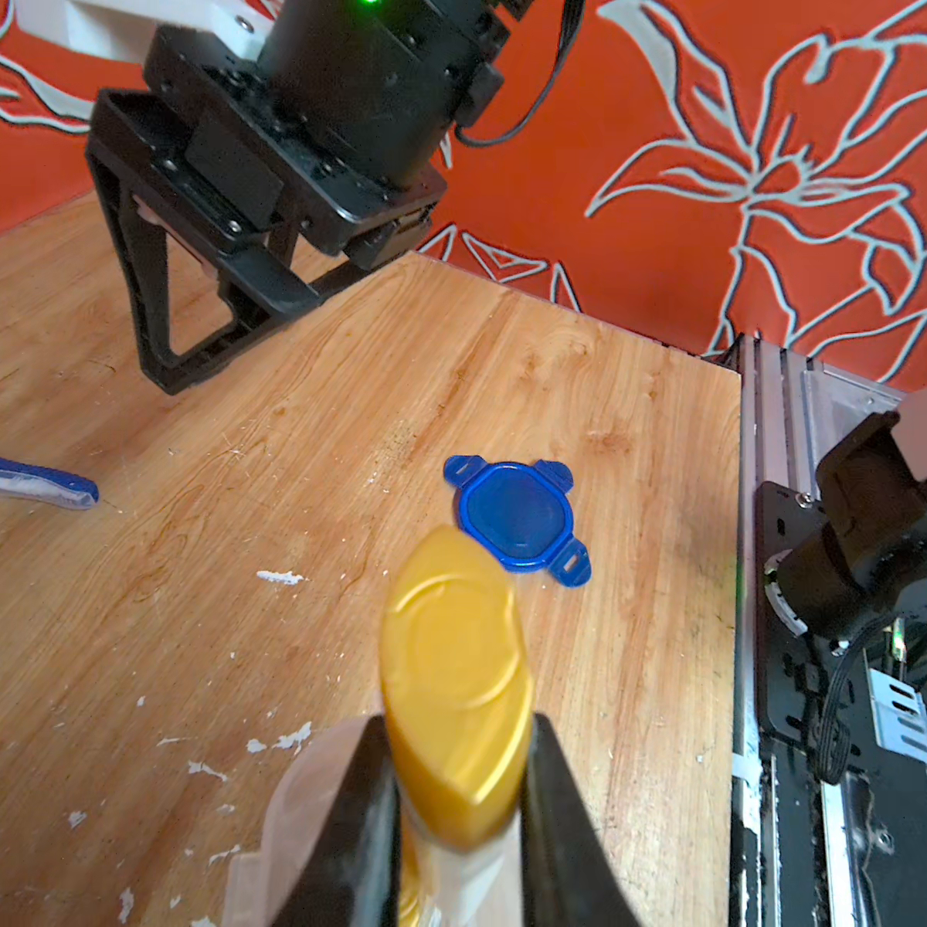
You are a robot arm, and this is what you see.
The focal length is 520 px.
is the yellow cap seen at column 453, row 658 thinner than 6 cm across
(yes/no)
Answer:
Yes.
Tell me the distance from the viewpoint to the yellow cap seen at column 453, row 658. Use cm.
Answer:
8.4
